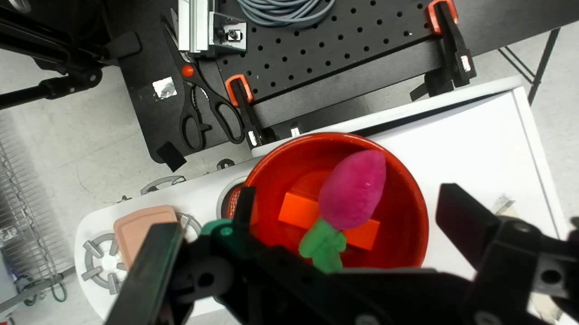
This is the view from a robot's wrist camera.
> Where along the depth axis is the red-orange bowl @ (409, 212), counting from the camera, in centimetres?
I'd say 27.2 centimetres.
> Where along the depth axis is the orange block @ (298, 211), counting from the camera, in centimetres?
I'd say 31.0 centimetres.
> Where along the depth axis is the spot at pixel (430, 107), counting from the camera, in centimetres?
I'd say 26.1 centimetres.
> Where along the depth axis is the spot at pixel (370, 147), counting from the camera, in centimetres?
I'd say 26.8 centimetres.
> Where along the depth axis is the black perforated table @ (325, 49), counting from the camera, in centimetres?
I'd say 43.2 centimetres.
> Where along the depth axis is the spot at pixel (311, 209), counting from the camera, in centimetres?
I'd say 30.8 centimetres.
